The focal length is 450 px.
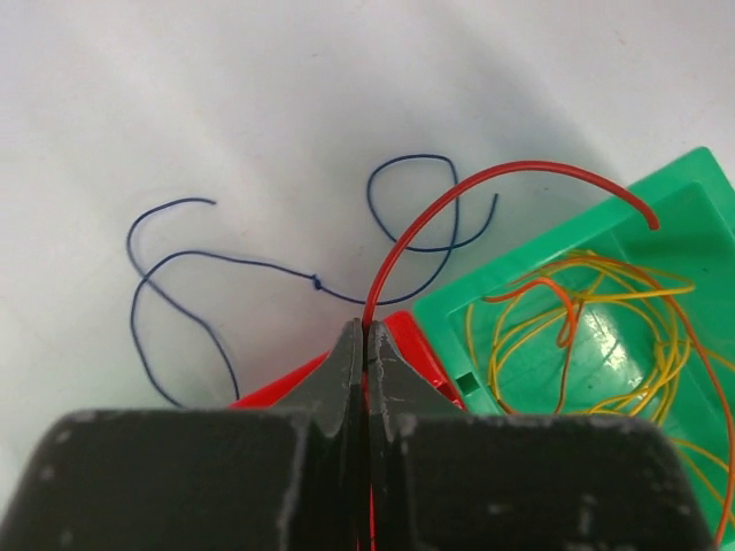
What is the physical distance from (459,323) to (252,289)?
4.59 inches

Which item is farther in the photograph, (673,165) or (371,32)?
(371,32)

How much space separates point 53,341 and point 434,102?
0.260 m

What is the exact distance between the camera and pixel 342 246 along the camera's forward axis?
249 millimetres

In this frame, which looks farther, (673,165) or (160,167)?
(160,167)

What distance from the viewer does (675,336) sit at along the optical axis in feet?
0.711

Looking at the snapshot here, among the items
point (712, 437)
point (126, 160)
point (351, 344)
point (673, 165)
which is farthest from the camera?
point (126, 160)

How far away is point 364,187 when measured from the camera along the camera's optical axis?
248 millimetres

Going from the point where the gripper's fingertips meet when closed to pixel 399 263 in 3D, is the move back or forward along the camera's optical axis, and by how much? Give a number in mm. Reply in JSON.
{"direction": "forward", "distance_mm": 98}

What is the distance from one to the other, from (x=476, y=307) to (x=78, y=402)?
0.237 meters

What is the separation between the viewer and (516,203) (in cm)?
24.2

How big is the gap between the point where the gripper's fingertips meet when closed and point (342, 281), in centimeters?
10.2

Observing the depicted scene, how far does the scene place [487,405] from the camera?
0.165 m

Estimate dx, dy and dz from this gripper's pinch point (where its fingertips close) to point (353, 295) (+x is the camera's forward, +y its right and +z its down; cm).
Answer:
(10.0, -0.8, -0.9)

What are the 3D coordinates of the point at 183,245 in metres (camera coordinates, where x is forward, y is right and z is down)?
(0.256, -0.108, -0.020)

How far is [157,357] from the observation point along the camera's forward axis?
10.16 inches

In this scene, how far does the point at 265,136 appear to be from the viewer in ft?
0.824

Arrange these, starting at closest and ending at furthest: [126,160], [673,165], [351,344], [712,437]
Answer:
[351,344] → [673,165] → [712,437] → [126,160]

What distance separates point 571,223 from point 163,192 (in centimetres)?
21.6

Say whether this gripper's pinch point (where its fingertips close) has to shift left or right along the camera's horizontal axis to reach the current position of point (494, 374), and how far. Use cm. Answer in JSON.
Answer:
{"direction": "right", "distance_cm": 6.6}

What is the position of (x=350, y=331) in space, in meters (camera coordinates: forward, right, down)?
(0.137, -0.006, 0.016)

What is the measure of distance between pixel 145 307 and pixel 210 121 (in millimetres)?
113

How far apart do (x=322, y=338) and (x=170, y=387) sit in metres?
0.094

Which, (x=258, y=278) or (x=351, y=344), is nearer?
(x=351, y=344)

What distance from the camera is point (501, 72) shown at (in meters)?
0.241

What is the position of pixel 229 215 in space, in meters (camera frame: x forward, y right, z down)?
(0.254, -0.080, -0.036)

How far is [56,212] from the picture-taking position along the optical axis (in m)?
0.261
